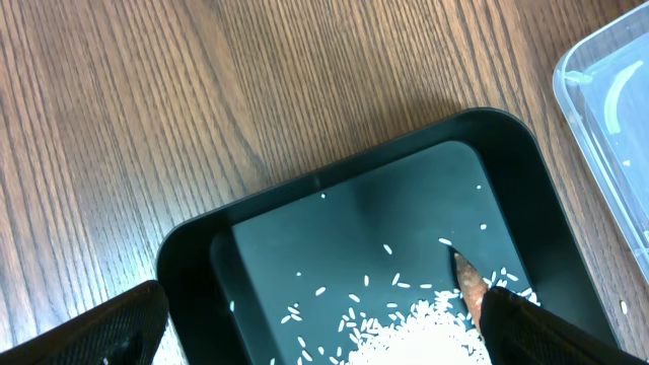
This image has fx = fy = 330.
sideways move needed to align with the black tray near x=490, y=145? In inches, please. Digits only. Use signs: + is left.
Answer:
-3.4
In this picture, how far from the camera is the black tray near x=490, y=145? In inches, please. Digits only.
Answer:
6.8
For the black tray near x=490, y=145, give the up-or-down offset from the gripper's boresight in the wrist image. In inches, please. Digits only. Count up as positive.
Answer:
0.6
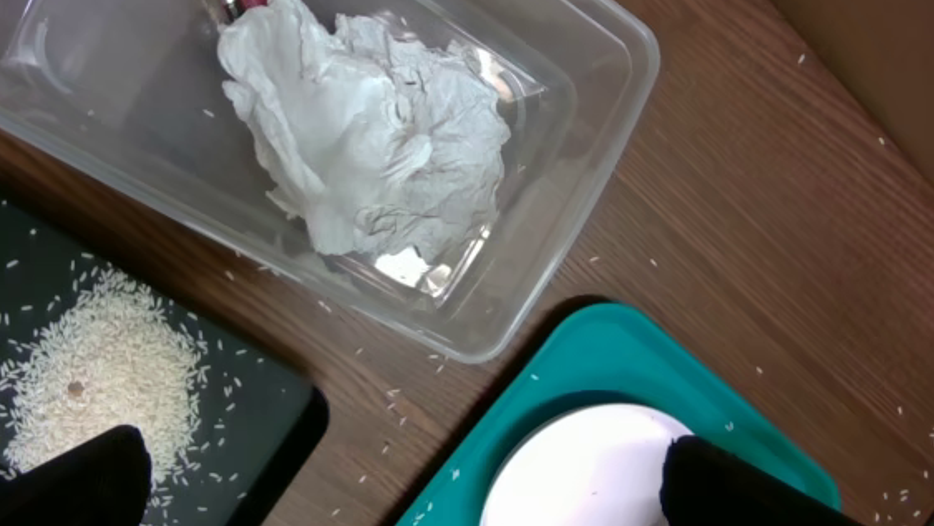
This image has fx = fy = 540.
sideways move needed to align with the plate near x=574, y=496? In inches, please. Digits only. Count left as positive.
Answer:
-4.9
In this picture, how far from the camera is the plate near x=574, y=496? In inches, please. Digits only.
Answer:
15.6
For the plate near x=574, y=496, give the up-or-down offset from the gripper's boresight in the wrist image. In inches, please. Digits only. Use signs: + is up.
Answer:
-10.1
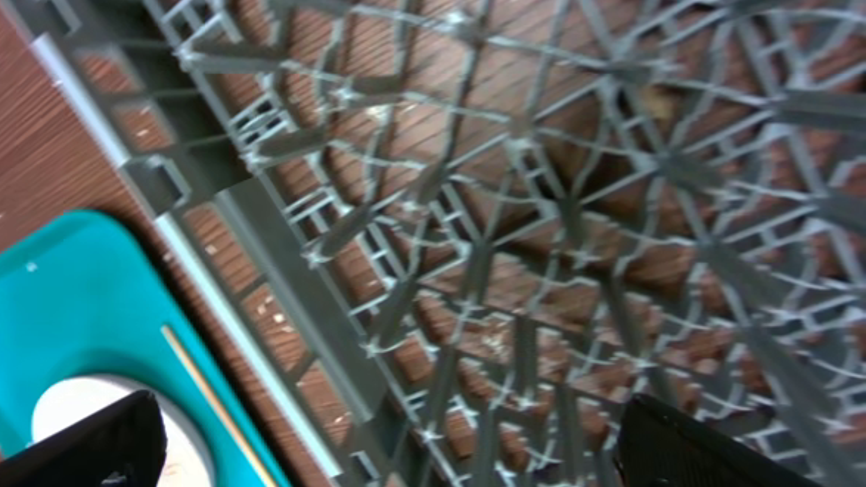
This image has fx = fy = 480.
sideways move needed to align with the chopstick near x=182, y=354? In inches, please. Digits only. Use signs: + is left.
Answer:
6.7
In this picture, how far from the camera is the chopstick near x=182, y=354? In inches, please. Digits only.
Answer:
15.2
